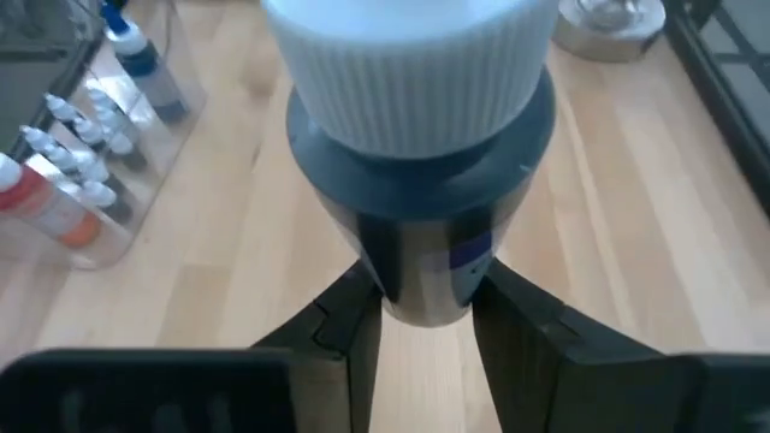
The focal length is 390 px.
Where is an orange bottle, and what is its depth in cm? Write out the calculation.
Position in the image: (33, 200)
Endpoints: (33, 225), (53, 185)
Size in the image = √((53 − 33)² + (225 − 185)²) = 45 px
True size ≈ 3.5 cm
Distance from the camera = focal length × true size ÷ size in the image = 390 × 3.5 ÷ 45 = 30.3 cm
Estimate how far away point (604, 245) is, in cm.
33.9
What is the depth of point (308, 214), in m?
0.358
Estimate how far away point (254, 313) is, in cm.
31.2
